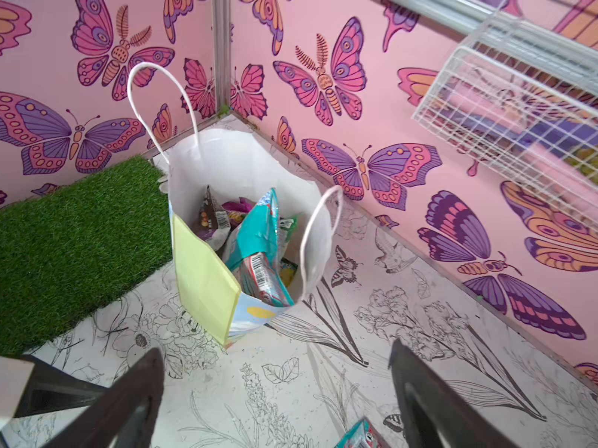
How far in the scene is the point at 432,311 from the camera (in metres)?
0.570

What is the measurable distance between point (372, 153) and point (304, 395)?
0.479 meters

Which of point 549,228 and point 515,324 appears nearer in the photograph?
point 549,228

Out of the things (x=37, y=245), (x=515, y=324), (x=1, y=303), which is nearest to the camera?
(x=1, y=303)

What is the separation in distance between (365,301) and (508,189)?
1.045ft

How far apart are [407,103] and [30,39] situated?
0.650 meters

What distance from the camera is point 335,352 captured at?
1.575 ft

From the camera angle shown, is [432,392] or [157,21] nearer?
[432,392]

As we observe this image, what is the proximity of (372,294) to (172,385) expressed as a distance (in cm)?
40.6

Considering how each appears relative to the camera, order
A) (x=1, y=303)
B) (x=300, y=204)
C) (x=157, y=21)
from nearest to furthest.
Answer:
(x=300, y=204) < (x=1, y=303) < (x=157, y=21)

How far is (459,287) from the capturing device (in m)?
0.630

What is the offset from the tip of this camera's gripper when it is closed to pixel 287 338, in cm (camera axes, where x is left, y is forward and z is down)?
(1.4, 37.6, 14.9)

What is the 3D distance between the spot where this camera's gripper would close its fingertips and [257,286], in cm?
16.3

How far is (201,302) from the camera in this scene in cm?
32.8

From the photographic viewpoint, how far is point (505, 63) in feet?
1.258

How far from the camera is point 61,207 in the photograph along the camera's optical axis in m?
0.466

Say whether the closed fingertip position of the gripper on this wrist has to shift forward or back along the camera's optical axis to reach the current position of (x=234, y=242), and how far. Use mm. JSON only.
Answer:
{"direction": "forward", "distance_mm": 218}

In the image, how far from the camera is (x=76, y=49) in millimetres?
414

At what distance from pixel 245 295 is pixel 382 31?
1.577ft

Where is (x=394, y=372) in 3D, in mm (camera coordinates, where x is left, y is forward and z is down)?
(-34, 98, 51)

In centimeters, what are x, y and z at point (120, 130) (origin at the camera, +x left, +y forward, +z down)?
(43.1, 56.7, -21.0)

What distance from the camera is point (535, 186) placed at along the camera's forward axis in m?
0.304

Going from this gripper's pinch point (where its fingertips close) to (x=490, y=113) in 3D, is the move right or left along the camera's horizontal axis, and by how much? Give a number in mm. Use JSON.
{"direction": "right", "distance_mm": 236}

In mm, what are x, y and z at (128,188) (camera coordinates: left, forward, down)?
(382, 531, -74)

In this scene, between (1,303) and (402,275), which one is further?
(402,275)

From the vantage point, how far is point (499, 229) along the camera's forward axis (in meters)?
0.533
